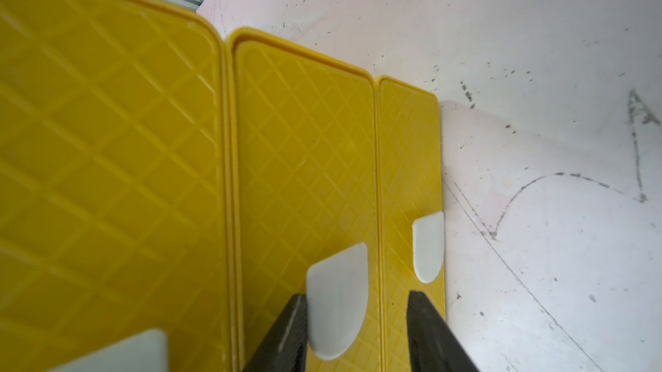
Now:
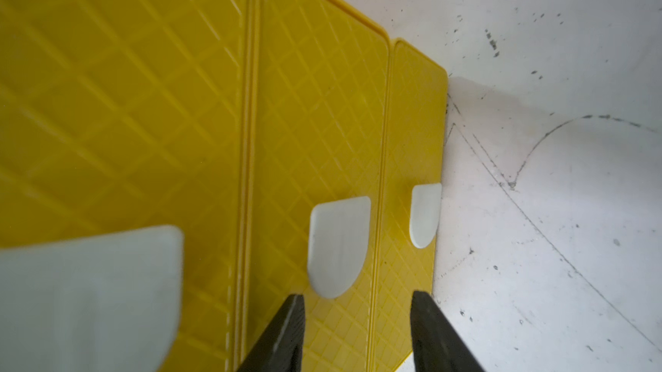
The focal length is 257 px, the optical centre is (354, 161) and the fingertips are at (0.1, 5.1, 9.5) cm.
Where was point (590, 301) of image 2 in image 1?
[570, 353]
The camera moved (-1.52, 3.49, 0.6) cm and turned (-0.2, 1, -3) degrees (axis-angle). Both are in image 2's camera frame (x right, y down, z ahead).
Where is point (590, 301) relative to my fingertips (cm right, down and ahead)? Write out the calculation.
Match in image 1: (570, 353)
Lens distortion: small
Corrected for the turn = (570, 353) rotated by (0.2, -1, 3) degrees = (552, 360)
Disparity in y = 360 − 301 = 59 px
Pixels from centre = 360 − 161 = 199 px
Depth = (focal length × move down − pixels from centre × move ahead) / disparity = (257 × 3.49 − 199 × 0.6) / 59 = (896.93 − 119.4) / 59 = 777.53 / 59 = 13.2 cm
Right of the camera ≈ 12.1 cm
Down from the camera ≈ 6.7 cm
From the fingertips = (right, down, depth) − fingertips = (12.1, 6.7, 13.2) − (0.1, 5.1, 9.5) = (12.0, 1.6, 3.7) cm
Is that point where the fingertips would close? no
